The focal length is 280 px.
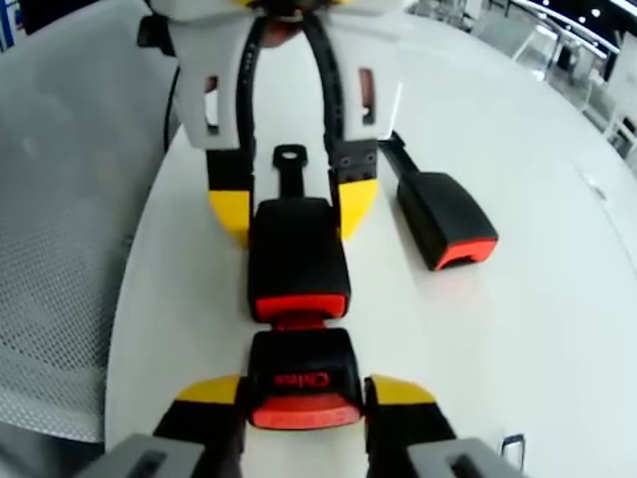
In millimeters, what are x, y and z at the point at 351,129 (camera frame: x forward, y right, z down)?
(119, 15, -49)

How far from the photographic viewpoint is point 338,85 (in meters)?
0.107

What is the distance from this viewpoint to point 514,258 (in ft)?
0.603

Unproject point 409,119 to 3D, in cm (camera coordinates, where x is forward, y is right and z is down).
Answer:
(29.2, 10.7, -13.8)

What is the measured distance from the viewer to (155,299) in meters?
0.145

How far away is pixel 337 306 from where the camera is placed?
13.2cm

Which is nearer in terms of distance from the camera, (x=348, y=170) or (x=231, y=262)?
(x=348, y=170)

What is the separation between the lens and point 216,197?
0.132 meters

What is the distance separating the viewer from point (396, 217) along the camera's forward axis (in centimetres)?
19.7

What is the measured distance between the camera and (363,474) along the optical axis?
0.325ft

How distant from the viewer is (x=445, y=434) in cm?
6.0

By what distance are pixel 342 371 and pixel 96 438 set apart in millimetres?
151

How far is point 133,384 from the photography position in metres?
0.113

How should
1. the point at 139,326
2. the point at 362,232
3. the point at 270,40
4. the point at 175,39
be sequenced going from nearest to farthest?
1. the point at 175,39
2. the point at 270,40
3. the point at 139,326
4. the point at 362,232

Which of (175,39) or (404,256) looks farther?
(404,256)

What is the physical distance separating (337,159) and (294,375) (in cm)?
9.8

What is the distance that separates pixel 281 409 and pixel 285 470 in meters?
0.043

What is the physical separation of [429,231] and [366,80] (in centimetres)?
9.8

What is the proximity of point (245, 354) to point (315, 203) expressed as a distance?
94 millimetres

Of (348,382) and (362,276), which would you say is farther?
(362,276)

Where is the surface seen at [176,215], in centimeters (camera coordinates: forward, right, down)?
(18.5, -10.2, -1.9)

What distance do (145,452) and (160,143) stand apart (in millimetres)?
306

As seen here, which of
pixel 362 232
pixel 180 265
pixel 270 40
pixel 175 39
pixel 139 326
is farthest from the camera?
pixel 362 232
